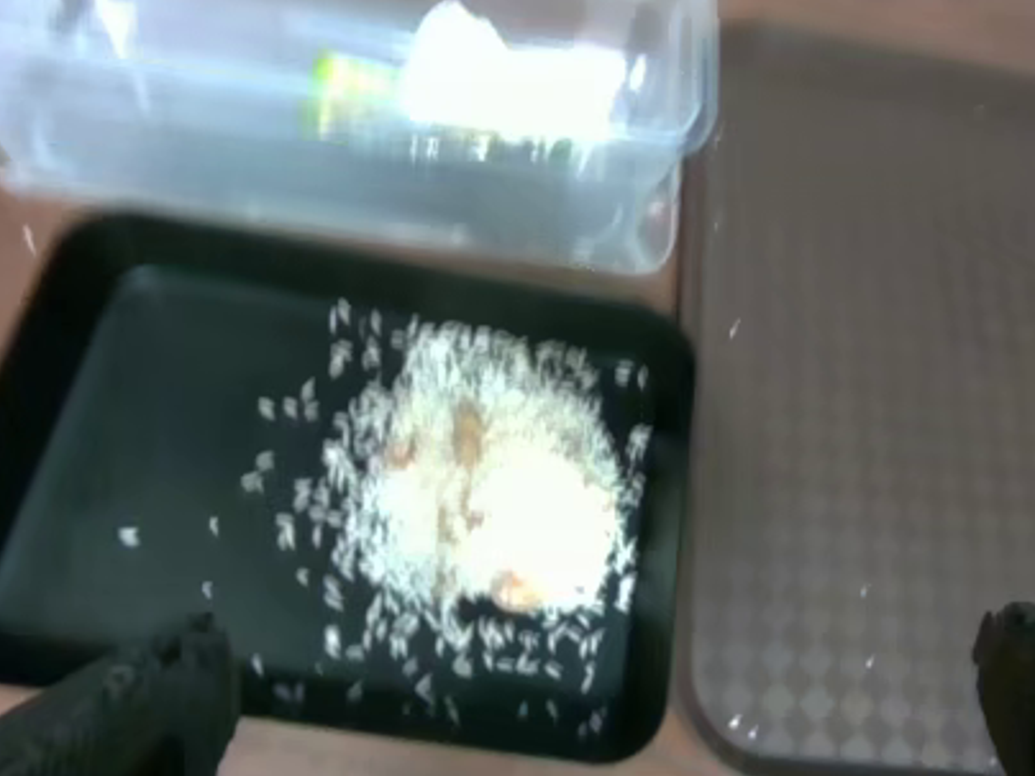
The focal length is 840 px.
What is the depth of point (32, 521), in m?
0.326
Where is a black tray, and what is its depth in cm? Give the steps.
Position in the image: (175, 316)
Edges: (267, 715), (331, 248)
Apparent span = √((331 − 267)² + (715 − 248)²) = 471 px
Physical span ≈ 18.9 cm
Depth = focal length × physical span ÷ apparent span = 840 × 18.9 ÷ 471 = 33.7 cm
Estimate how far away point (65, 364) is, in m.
0.344
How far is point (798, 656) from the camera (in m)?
0.357
